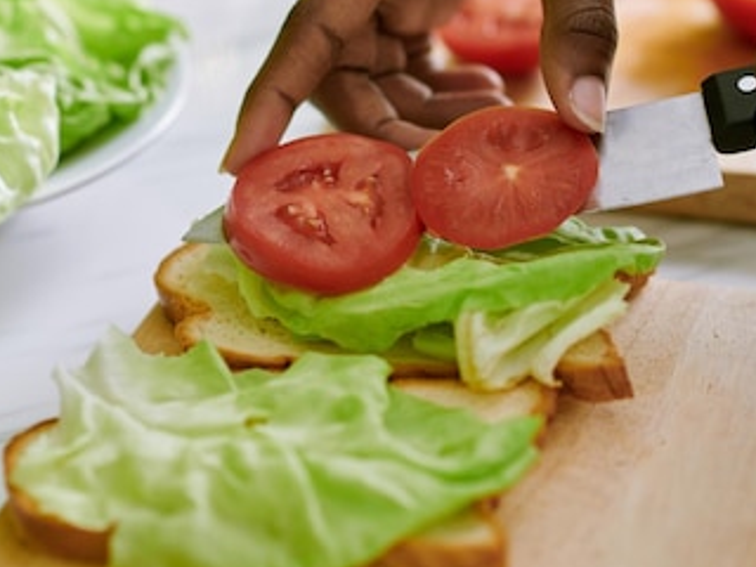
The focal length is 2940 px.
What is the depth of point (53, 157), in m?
1.060
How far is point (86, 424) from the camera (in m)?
0.934
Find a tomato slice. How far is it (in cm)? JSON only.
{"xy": [324, 213], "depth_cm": 100.5}
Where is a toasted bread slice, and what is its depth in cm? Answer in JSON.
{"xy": [400, 565], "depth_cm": 88.6}
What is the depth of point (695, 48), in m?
1.219
